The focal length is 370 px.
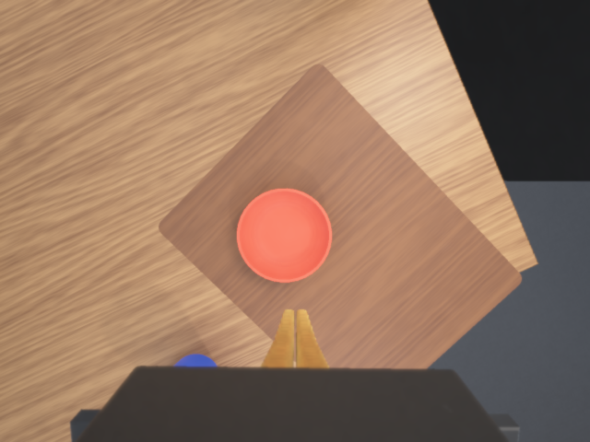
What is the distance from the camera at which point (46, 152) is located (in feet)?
1.418

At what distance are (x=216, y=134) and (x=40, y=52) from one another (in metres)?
0.219

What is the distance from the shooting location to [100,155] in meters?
0.433

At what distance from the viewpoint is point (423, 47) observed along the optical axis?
42.0 cm

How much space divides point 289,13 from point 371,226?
0.261m

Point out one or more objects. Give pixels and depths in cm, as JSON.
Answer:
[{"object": "bowl", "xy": [284, 235], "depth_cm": 43.9}]

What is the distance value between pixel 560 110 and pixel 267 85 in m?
0.544

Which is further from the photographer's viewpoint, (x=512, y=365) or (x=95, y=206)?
(x=512, y=365)

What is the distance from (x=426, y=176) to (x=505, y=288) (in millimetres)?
170

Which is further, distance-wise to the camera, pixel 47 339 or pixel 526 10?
pixel 526 10

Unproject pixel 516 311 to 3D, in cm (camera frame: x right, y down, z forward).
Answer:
(77.1, 31.6, 128.5)

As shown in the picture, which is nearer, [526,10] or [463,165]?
[463,165]

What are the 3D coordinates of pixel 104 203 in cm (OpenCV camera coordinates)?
(-22.6, -2.1, 43.9)

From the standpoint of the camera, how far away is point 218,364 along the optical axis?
1.514 feet

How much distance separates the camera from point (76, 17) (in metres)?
0.416

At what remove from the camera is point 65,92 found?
425 millimetres

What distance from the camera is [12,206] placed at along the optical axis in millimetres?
439

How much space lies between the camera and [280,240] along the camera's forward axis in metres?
0.440
